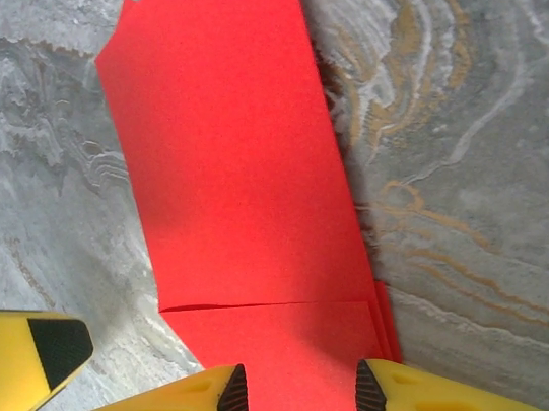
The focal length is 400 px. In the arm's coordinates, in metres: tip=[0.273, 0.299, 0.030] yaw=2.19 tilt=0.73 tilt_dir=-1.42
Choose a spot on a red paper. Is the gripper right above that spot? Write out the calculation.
Red paper: pixel (300, 383)
Spot straight below the gripper: (330, 361)
Gap right in the picture ≈ -0.009 m
Gap up in the picture ≈ -0.009 m
Picture right, in the arm's axes = (cos(yaw), sin(yaw)) = (cos(2.19), sin(2.19)) = (-0.580, 0.814)
Picture up, in the arm's axes = (-sin(yaw), cos(yaw)) = (-0.814, -0.580)
Move = gap right × picture right + gap up × picture up = -0.009 × (-0.580, 0.814) + (-0.009) × (-0.814, -0.580) = (0.013, -0.002) m
Goal = tip + move = (0.273, 0.299) + (0.013, -0.002) = (0.286, 0.297) m
Length of the move = √(0.013² + (-0.002)²) = 0.013 m
Lined up (within 0.02 m)? 0.013 < 0.02, so yes
